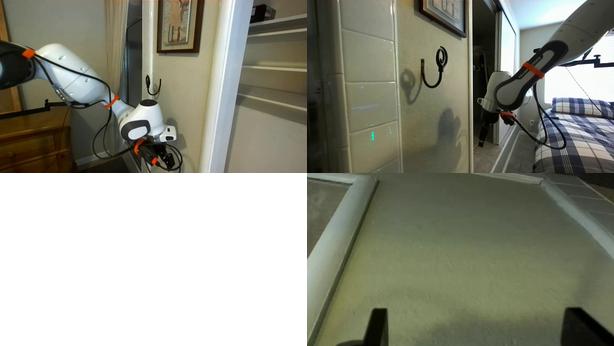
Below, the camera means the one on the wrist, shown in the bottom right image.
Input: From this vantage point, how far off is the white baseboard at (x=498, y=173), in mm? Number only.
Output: 977
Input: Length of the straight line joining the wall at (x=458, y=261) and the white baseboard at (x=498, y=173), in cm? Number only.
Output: 56.6
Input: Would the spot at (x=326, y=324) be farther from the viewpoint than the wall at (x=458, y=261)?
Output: no
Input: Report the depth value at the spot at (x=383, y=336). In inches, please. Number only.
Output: 5.1
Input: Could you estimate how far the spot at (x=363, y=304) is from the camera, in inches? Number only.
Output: 13.9
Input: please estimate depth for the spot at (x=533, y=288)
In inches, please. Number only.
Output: 18.5
